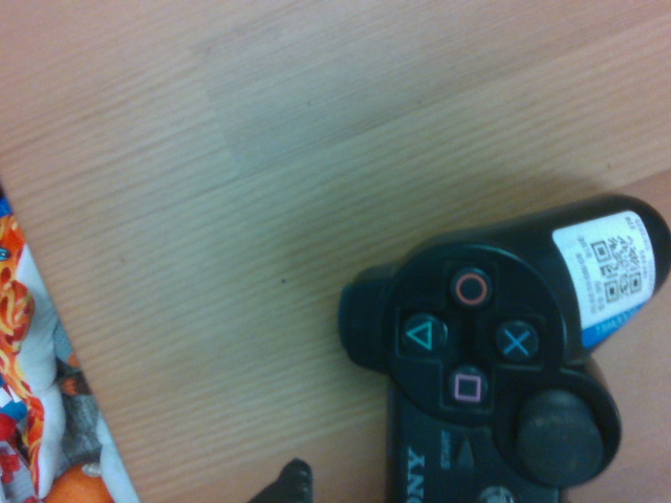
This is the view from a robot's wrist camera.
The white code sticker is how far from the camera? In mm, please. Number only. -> 162
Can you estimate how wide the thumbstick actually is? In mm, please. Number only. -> 19
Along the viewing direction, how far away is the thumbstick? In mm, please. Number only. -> 150
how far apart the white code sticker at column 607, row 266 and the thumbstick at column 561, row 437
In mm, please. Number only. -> 44
